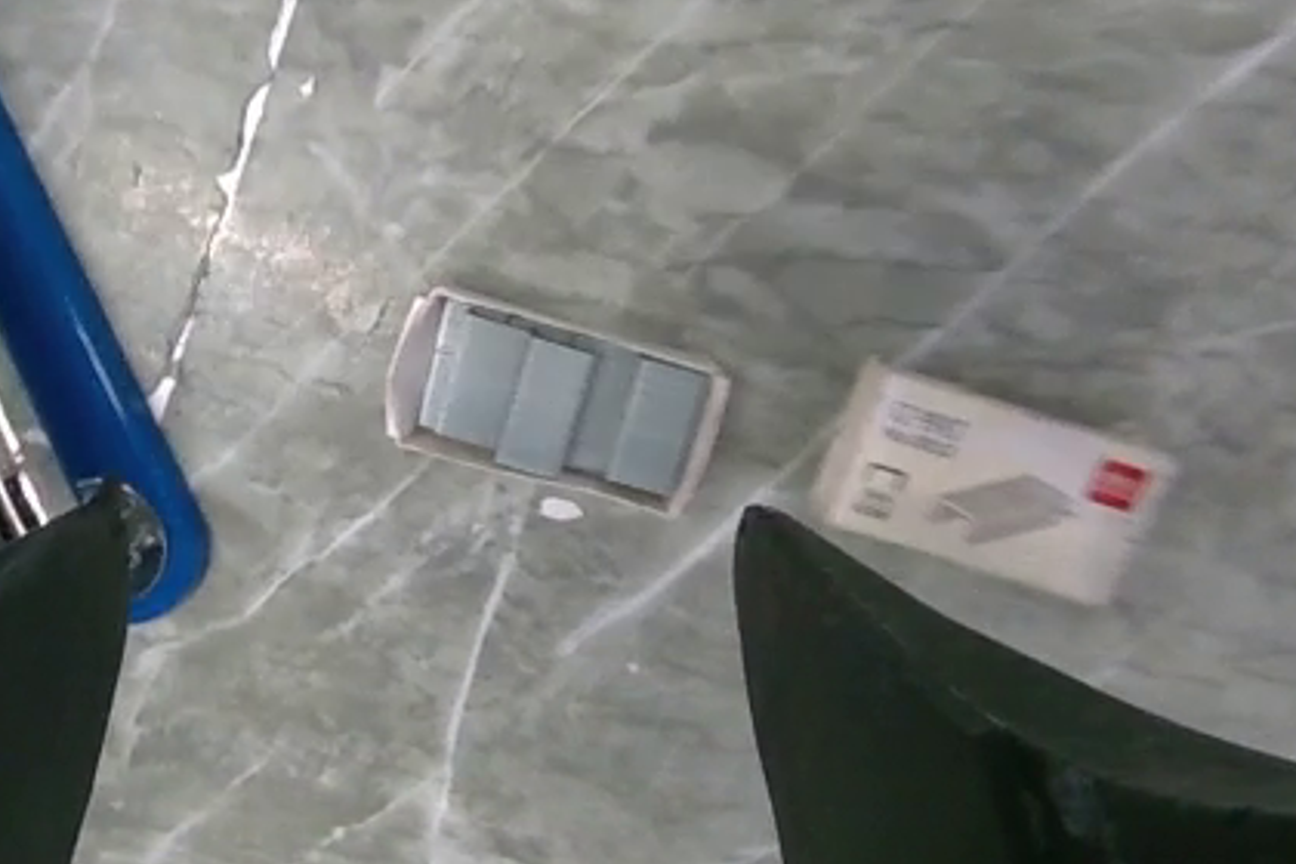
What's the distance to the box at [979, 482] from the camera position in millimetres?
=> Somewhere near 218 millimeters.
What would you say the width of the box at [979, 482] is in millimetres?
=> That'd be about 30 millimeters.
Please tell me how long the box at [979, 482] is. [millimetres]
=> Around 56 millimeters long.
